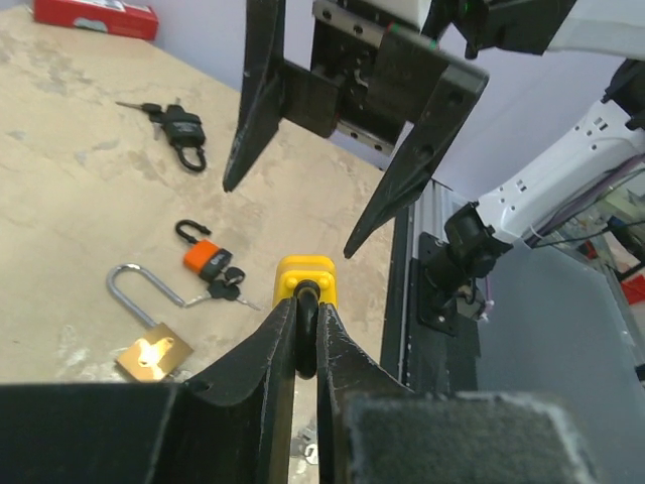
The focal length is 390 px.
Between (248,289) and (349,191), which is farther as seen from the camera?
(349,191)

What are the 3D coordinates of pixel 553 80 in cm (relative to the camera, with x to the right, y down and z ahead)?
(39.4, -28.9, 68.0)

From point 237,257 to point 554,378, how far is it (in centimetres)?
53.9

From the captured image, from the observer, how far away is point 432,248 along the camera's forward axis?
2.290 ft

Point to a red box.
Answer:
(96, 15)

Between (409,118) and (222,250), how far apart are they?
30.6 cm

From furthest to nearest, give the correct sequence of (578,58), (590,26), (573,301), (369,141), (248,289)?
(573,301), (578,58), (248,289), (590,26), (369,141)

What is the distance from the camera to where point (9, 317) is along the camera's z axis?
1.154 feet

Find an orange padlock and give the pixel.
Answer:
(207,260)

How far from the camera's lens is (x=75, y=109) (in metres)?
0.535

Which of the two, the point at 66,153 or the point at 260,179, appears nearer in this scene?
the point at 66,153

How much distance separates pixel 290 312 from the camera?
128 millimetres

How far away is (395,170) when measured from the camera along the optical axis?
0.744 feet

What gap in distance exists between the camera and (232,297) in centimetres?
46.1

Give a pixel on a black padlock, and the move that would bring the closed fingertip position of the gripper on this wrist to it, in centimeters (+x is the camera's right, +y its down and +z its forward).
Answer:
(183, 130), offset (-20.3, -19.1, 42.1)

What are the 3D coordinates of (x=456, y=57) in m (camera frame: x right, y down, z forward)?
(0.066, -0.097, 0.201)

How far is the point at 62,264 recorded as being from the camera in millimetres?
401

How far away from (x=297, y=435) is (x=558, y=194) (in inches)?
16.27

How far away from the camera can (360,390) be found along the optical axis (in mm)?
72

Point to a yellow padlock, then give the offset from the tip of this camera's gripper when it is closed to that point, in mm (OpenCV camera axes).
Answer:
(302, 275), offset (-2, -12, 11)

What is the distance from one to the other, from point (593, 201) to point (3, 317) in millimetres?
913

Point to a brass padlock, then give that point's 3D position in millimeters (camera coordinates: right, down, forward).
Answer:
[152, 349], at (-170, 100, 376)
